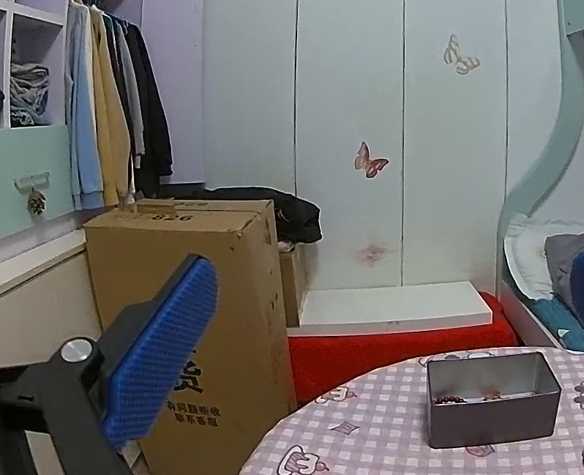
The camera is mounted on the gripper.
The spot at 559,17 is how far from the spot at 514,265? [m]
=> 0.96 meters.
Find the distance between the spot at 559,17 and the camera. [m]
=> 1.34 meters.
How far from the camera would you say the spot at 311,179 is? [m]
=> 1.65 meters.
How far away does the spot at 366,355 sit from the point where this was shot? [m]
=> 1.41 meters.
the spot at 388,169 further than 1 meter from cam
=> Yes.
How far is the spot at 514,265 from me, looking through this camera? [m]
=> 1.47 meters.
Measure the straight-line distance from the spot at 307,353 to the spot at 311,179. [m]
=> 0.62 meters.
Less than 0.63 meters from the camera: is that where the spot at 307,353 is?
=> No.
